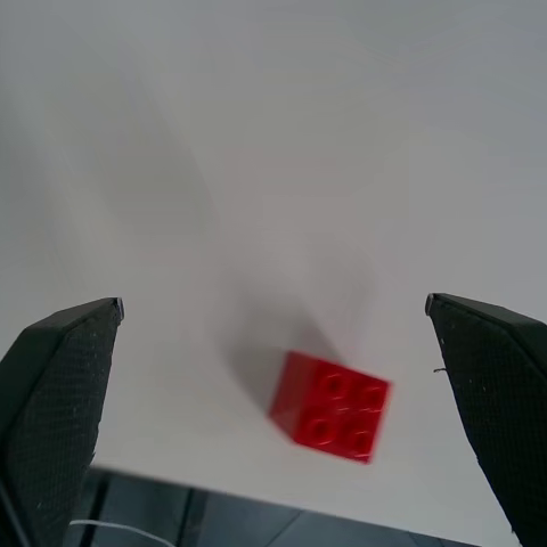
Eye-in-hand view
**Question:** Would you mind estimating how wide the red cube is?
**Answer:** About 3.8cm, judging by the image.

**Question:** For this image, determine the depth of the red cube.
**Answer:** About 14.7cm from the camera.

